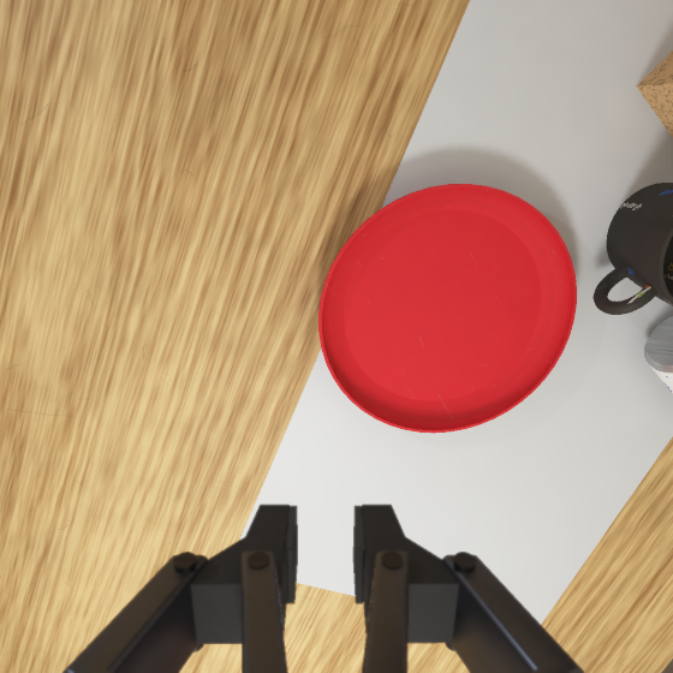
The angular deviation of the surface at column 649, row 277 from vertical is 3 degrees.
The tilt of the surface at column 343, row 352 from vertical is 66 degrees.
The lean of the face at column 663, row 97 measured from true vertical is 0 degrees.
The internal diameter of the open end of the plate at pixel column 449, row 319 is 20 centimeters.
